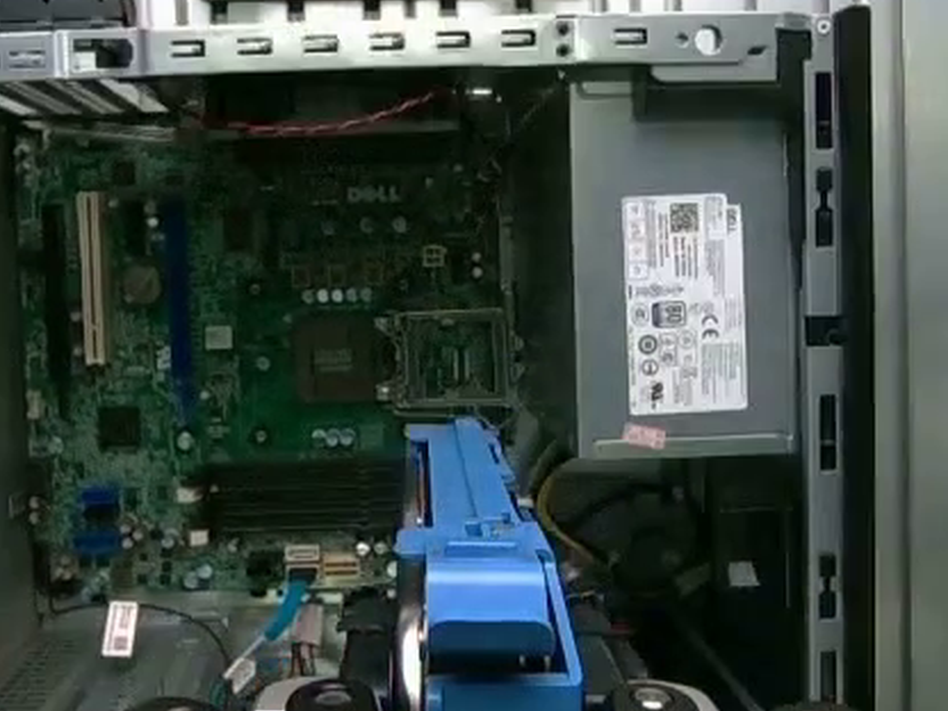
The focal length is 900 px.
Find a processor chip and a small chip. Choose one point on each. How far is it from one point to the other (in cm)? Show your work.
Processor chip: pixel (336, 345), depth ~ 45.2 cm
Small chip: pixel (119, 420), depth ~ 45.1 cm
Difference across the image ~ 11.5 cm
Depth difference = 45.2 - 45.1 = 0.1 cm
Straight-line distance = sqrt(difference across the image**2 + depth difference**2) = sqrt(11.5**2 + 0.1**2) = 11.5 cm
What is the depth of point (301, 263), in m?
0.45
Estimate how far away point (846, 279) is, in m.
0.31
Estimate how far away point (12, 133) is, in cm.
44.3
